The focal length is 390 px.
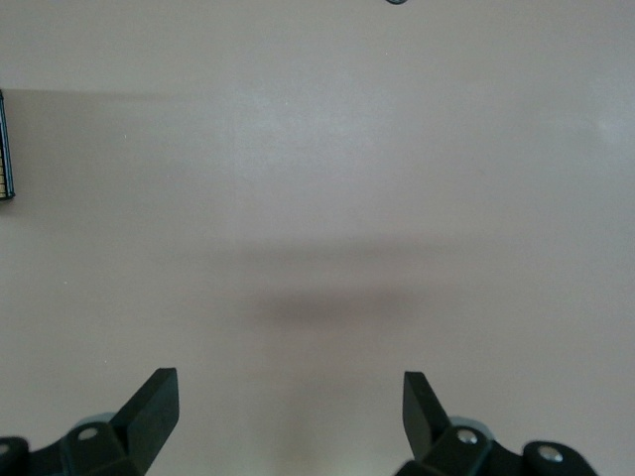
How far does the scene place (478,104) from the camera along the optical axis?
22.31 inches

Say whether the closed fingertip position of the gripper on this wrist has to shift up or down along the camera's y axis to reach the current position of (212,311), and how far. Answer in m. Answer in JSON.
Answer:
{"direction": "down", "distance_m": 0.055}

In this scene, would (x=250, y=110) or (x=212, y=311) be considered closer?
(x=250, y=110)

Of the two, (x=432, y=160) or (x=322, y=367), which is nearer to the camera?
(x=432, y=160)

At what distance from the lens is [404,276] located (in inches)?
23.79

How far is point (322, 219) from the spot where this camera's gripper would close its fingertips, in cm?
43.4

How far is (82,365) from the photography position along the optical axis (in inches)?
24.27

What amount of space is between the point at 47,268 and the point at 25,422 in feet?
0.880

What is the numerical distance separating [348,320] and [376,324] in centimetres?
4.5

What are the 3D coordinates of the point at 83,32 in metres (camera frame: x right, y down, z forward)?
(-0.336, -0.295, 0.541)

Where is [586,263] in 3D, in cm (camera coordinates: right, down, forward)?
(42.6, 3.8, 60.7)

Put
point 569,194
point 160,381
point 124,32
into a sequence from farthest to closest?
point 569,194
point 124,32
point 160,381

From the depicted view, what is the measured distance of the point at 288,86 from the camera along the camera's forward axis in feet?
1.830

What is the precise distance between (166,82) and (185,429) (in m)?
0.553

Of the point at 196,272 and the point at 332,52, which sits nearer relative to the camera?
the point at 332,52

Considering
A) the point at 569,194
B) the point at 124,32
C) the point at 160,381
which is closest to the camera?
the point at 160,381

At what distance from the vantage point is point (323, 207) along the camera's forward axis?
23.06 inches

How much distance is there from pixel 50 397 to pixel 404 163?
0.682m

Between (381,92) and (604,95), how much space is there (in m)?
0.335

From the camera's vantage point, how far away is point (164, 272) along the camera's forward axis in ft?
1.955

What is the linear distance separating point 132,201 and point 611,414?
86.0 cm

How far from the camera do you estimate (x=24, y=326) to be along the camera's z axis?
60.4cm

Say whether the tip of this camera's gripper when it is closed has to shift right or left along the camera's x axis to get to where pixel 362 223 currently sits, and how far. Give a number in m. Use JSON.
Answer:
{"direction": "right", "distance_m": 0.076}

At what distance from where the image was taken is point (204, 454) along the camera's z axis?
645 millimetres

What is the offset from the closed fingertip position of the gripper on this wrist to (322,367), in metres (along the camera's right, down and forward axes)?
(0.015, 0.149, 0.461)

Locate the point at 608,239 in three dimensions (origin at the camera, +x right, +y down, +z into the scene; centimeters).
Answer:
(45.6, 0.0, 60.1)

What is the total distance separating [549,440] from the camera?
653mm
